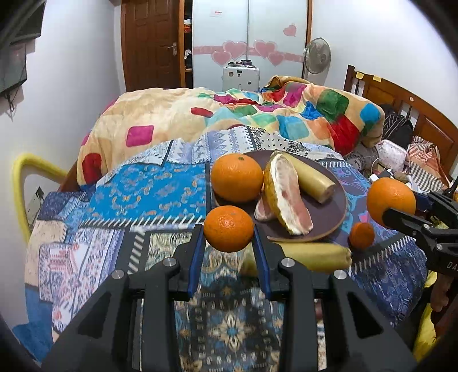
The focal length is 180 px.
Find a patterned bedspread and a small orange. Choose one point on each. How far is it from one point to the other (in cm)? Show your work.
Patterned bedspread: at (129, 222), depth: about 21.0 cm
Small orange: at (228, 226), depth: about 10.2 cm
Gap across the image: about 13.9 cm
Depth gap = 21.0 - 10.2 = 10.8 cm
Total distance = sqrt(gap across the image^2 + depth gap^2) = sqrt(13.9^2 + 10.8^2) = 17.6 cm
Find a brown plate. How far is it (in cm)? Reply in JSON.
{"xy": [328, 216], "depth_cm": 20.2}
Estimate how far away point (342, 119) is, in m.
0.564
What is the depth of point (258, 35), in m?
1.448
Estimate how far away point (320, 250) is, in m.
0.143
